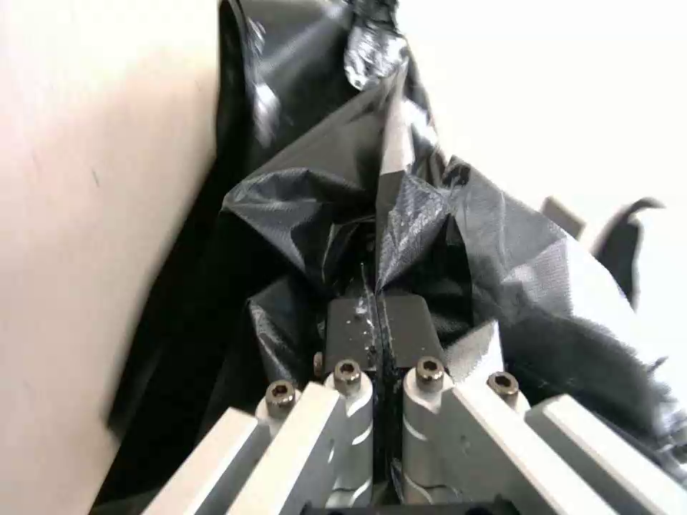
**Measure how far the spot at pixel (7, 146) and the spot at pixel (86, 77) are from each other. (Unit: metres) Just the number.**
0.049

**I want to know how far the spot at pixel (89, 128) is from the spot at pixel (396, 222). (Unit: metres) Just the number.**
0.189

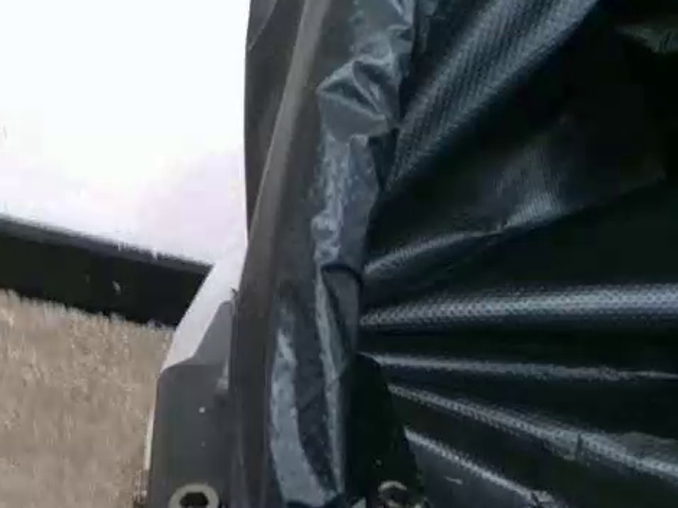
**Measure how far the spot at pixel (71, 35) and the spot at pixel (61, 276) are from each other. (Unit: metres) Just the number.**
0.155

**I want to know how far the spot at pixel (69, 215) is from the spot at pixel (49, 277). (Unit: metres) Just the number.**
0.044

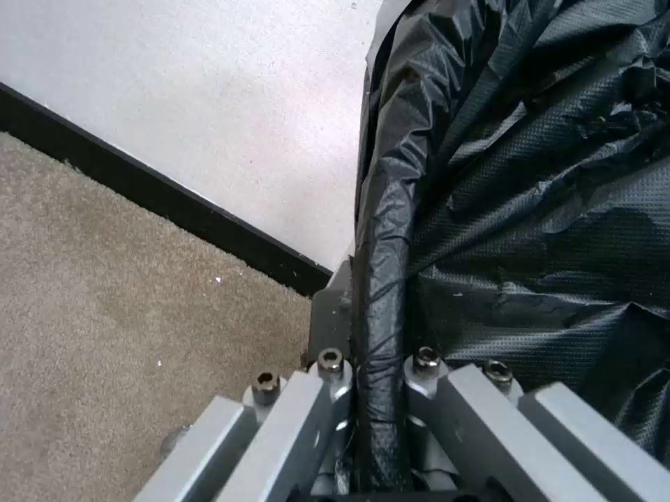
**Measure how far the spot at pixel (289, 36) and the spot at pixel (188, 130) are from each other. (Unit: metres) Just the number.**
0.168

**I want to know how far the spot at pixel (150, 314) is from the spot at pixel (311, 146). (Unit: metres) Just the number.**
0.265

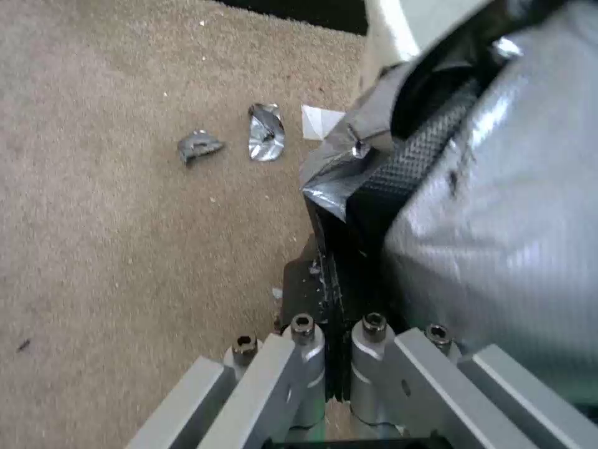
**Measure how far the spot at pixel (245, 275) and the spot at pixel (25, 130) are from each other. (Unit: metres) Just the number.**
0.306

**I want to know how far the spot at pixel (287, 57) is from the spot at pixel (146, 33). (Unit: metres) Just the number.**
0.222

